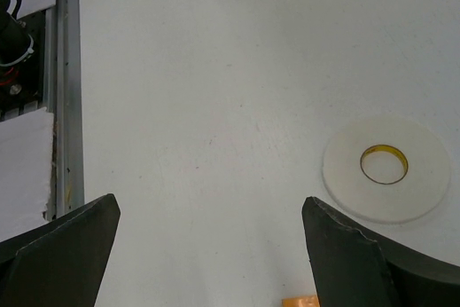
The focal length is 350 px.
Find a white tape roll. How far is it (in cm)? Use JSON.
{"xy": [386, 168], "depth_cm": 32.3}
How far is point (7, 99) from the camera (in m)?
0.498
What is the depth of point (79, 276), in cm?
11.2
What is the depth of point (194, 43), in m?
0.466
